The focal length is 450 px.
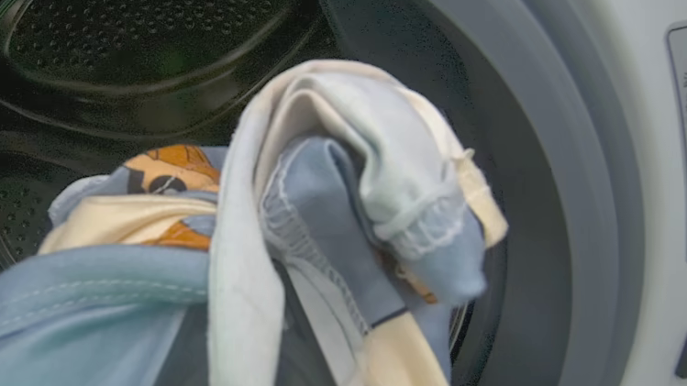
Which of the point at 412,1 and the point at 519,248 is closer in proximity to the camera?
the point at 412,1

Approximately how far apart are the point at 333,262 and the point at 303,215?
0.012 metres

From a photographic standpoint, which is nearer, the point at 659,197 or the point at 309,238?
the point at 309,238

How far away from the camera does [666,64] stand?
14.1cm

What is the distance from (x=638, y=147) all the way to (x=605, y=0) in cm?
4.5

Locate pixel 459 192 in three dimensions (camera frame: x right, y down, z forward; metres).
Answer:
(0.021, 0.000, 0.092)

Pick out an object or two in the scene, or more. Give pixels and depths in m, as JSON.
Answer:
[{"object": "clothes", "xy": [314, 178], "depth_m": 0.084}]

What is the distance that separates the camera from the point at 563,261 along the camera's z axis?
0.517 ft

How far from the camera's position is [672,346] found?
180mm

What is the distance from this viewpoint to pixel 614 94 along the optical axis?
138 mm

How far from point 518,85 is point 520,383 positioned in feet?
0.384

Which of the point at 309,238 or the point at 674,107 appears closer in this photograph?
the point at 309,238

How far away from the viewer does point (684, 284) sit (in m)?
0.171

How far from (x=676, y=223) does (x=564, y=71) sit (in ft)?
0.232

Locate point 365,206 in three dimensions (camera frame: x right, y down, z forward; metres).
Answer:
(0.004, 0.003, 0.087)

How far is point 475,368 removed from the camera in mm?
204

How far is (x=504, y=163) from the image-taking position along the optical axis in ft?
0.500

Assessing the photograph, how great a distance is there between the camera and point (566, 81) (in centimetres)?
13.1
